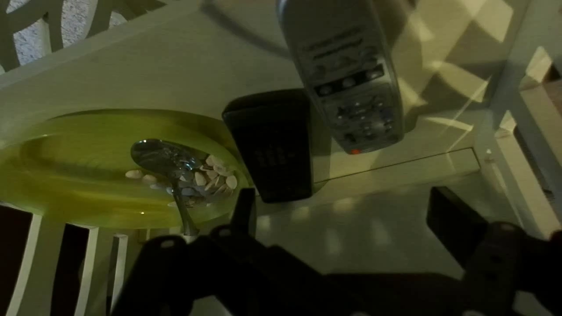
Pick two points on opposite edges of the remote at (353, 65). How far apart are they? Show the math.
Real span ~ 3.8 cm
Edge pixels: (303, 83), (389, 54)
Span in pixels = sqrt((389 - 303)**2 + (83 - 54)**2) = 91 px
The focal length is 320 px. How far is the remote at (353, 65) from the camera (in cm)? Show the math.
Distance = focal length * real span / span in pixels = 320 * 3.8 / 91 = 13.4 cm
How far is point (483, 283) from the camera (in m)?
0.081
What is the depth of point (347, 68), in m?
0.140
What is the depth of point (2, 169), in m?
0.217
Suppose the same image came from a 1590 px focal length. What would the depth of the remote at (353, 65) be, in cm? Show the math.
Distance = focal length * real span / span in pixels = 1590 * 3.8 / 91 = 66.4 cm
